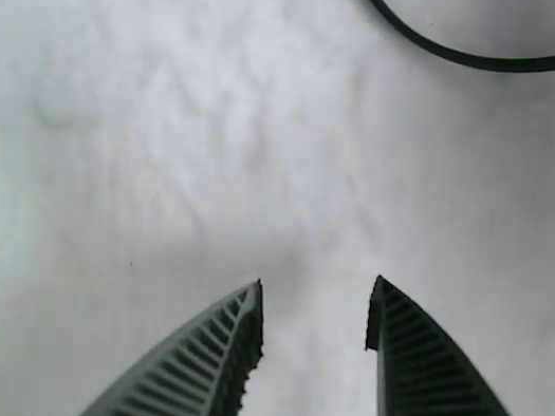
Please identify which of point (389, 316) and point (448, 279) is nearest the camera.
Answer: Point (389, 316).
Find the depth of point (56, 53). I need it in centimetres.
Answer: 15.7 cm.
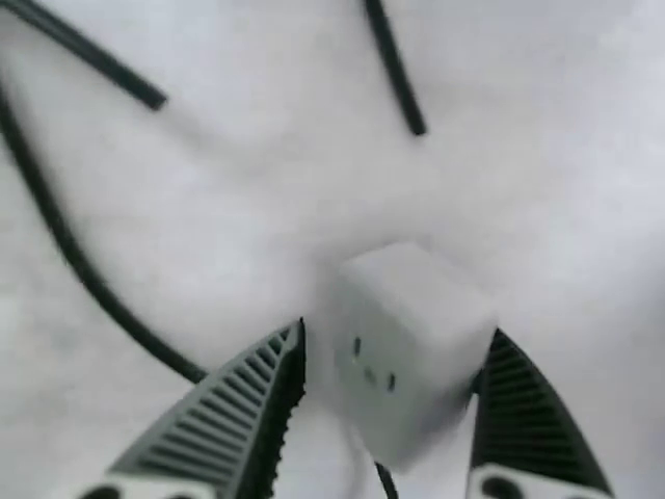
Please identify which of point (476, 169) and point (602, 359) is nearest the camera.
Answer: Point (476, 169).
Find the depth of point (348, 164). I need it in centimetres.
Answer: 9.4 cm.
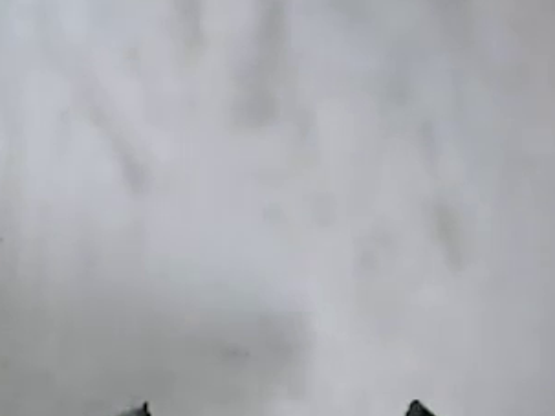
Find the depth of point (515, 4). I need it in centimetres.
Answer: 13.6 cm.
